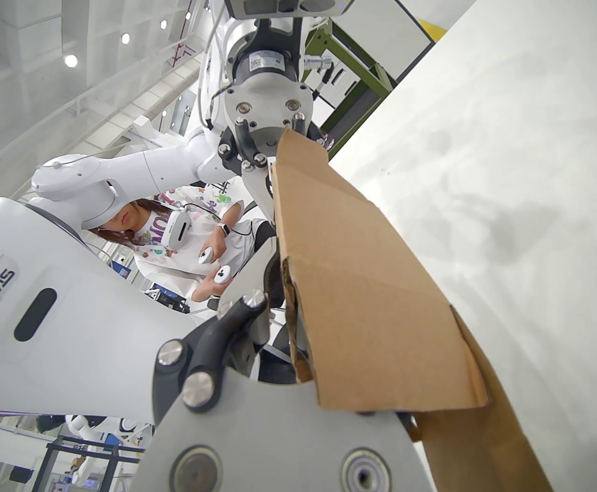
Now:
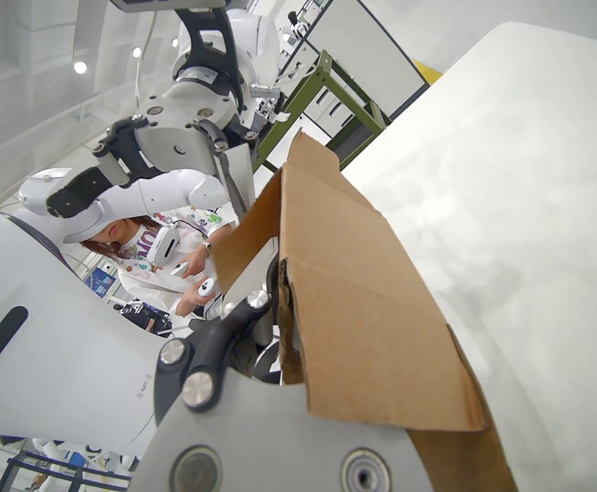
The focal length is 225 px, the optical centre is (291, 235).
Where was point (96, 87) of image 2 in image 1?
[89, 80]
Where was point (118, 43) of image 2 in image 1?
[106, 31]
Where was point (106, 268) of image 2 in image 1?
[120, 261]
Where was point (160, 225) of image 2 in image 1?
[170, 210]
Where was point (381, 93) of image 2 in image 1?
[386, 55]
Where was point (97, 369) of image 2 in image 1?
[128, 345]
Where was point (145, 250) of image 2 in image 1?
[159, 236]
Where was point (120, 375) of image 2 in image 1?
[151, 349]
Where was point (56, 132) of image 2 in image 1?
[55, 130]
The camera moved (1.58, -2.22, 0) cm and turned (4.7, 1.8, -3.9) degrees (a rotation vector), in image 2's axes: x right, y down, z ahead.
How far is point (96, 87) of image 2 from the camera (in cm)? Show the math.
Same point in image 1: (89, 80)
Lens distortion: too large to triangulate
Estimated depth ≈ 419.6 cm
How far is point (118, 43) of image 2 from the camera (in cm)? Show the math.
Same point in image 1: (106, 31)
Lens distortion: too large to triangulate
Estimated depth ≈ 400.4 cm
